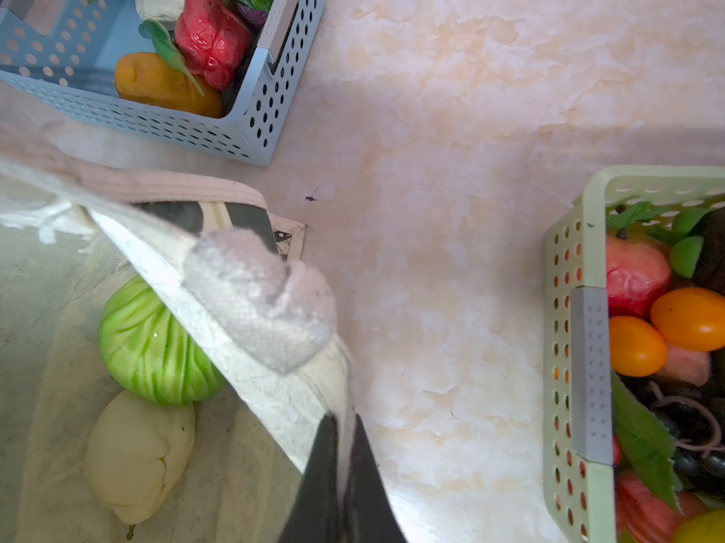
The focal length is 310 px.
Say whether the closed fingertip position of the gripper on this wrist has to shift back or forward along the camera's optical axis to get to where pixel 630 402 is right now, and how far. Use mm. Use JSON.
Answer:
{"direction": "forward", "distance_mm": 69}

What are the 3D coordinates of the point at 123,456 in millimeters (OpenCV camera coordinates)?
(-160, 116, 196)

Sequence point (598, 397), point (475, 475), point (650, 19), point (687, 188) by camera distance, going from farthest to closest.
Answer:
point (650, 19) → point (475, 475) → point (687, 188) → point (598, 397)

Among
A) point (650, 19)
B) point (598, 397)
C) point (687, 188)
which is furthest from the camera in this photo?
point (650, 19)

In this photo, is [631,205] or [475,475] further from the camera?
[475,475]

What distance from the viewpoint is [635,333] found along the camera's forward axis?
0.630ft

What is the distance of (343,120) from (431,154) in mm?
91

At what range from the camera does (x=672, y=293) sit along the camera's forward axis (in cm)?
19.0

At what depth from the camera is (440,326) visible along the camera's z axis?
0.254 metres

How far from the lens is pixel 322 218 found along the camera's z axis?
0.279 metres

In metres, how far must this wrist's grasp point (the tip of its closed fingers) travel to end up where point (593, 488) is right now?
0.140

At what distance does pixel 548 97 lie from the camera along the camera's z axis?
275 mm

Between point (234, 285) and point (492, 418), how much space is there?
0.762ft

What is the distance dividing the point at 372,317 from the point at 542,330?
0.427 ft

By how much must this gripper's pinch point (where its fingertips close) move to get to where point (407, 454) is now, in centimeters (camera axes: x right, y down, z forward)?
(4.1, 8.4, 14.5)

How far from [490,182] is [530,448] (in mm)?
195

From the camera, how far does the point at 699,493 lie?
0.200 m

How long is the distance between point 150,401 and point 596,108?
411 millimetres

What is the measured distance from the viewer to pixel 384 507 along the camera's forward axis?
0.207 ft

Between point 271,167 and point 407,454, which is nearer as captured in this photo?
point 407,454

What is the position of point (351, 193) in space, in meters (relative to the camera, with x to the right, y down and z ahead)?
(-0.012, -0.068, 0.280)

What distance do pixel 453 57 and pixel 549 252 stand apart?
0.635 feet

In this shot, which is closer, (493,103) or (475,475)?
(475,475)

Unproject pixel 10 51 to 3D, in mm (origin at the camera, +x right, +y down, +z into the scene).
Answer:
(-349, -204, 266)

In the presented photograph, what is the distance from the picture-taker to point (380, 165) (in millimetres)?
282

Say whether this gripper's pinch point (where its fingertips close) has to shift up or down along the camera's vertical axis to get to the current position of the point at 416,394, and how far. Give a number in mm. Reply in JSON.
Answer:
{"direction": "down", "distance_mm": 43}

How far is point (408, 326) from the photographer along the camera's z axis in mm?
256
